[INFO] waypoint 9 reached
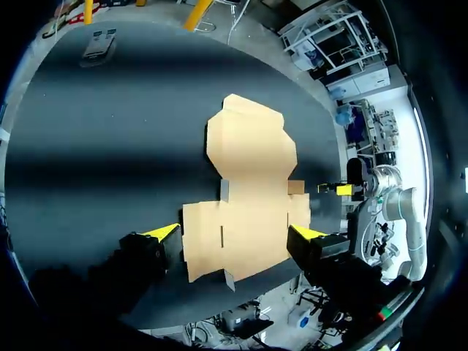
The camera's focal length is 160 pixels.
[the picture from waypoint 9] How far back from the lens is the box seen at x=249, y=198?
308 mm
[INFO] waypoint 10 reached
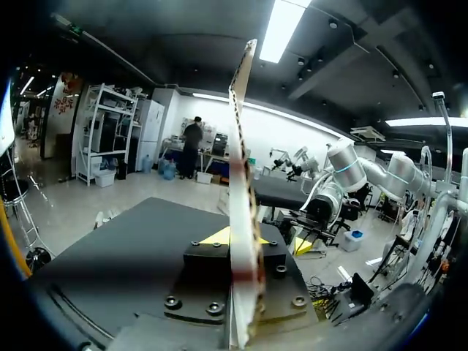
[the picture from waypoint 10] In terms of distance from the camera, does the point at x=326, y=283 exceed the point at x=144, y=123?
No
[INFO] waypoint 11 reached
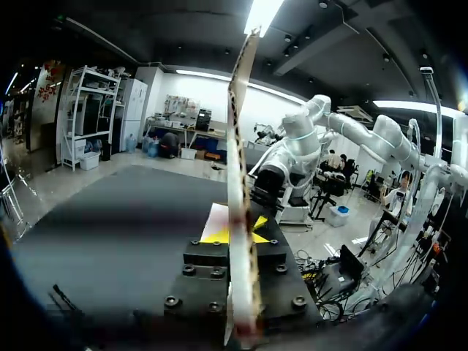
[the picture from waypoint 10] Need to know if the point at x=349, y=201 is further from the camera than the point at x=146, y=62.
No
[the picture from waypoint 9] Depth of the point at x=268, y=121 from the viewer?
366 mm
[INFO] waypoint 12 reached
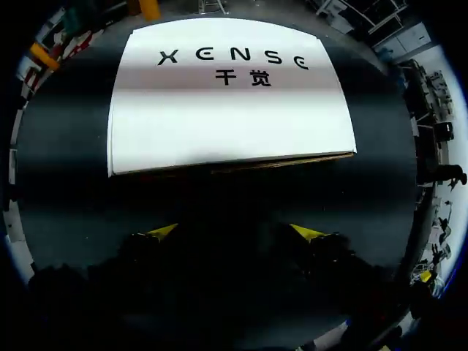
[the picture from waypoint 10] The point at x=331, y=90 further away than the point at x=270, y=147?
No
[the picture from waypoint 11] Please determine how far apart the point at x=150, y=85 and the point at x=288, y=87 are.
4254 mm
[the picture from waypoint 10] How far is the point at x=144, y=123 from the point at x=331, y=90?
4996 mm
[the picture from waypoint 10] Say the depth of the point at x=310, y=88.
3035 mm
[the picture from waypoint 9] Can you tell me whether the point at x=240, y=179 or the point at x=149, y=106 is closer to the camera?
The point at x=149, y=106
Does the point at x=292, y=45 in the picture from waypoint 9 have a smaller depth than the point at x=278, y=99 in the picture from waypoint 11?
Yes
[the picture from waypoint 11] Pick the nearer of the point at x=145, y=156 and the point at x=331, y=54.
The point at x=331, y=54
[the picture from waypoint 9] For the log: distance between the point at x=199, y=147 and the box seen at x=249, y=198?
140 mm
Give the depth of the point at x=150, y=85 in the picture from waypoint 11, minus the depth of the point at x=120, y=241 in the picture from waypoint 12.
3500 mm
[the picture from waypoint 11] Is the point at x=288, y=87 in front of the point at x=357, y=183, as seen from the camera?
Yes
